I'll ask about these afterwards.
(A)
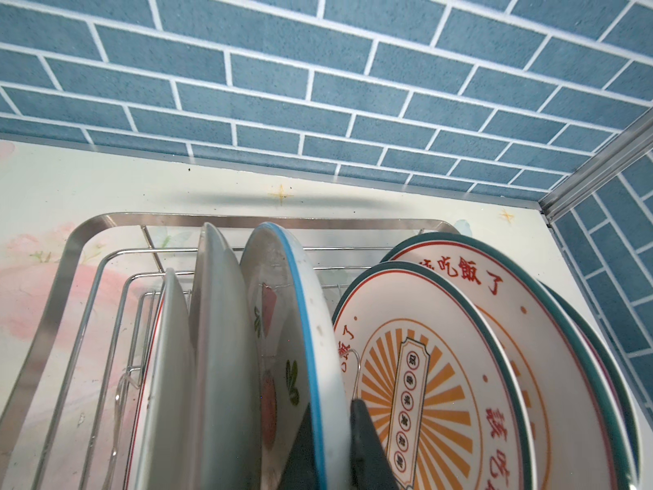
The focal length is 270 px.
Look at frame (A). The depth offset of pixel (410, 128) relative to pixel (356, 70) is 2.5 in.
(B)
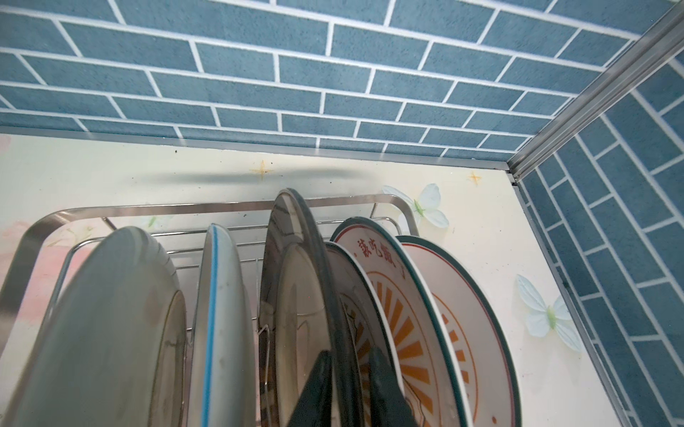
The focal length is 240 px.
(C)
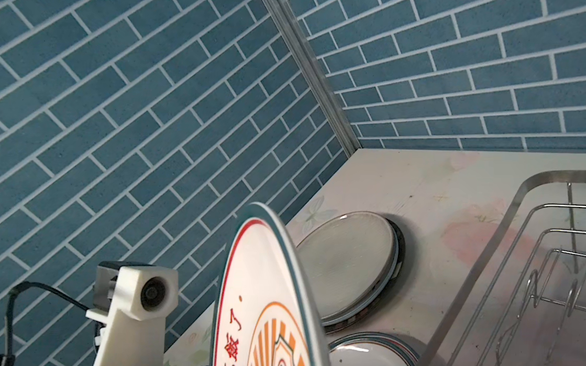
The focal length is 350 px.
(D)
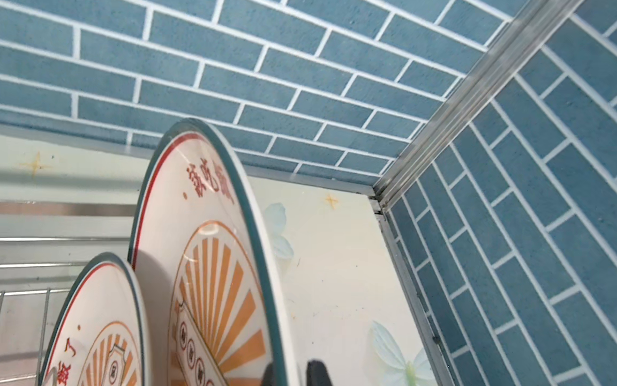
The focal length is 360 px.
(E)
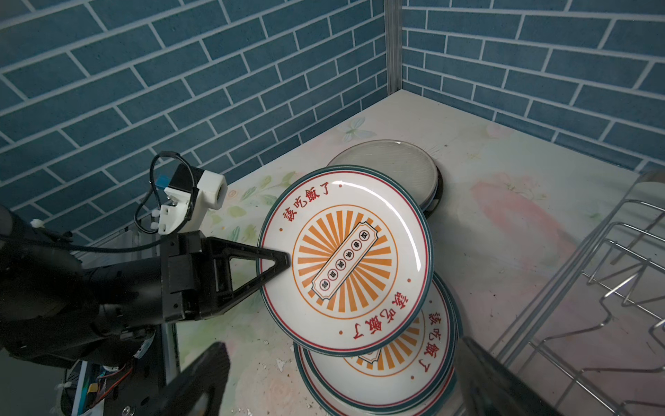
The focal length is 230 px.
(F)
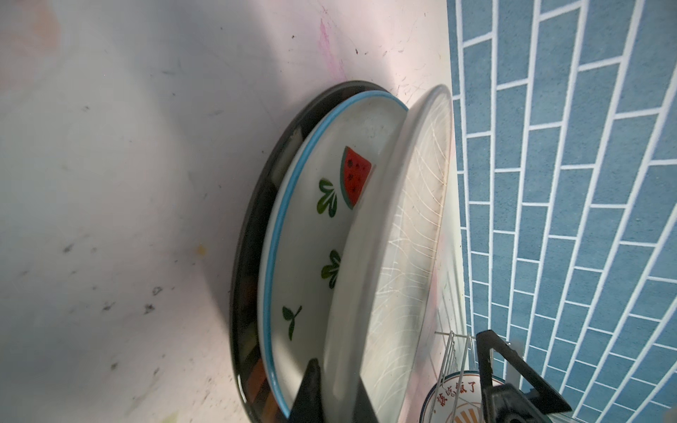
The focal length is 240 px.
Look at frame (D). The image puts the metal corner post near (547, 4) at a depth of 17.6 in.
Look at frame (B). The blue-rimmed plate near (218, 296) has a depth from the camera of 3.7 in.
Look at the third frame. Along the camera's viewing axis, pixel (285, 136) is 34.0 in out.
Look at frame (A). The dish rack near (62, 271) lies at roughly 7.0 in from the camera.
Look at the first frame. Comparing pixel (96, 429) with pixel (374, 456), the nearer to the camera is pixel (374, 456).
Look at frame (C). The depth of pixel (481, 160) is 23.0 in.
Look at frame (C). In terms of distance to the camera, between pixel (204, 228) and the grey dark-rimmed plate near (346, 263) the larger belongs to pixel (204, 228).
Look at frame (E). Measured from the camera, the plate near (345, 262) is 9.2 in away.
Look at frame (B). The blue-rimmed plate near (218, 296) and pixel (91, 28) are 14.0 in apart.
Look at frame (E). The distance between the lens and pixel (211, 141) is 21.5 in.
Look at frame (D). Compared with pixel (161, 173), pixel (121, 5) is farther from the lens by 6.3 in.
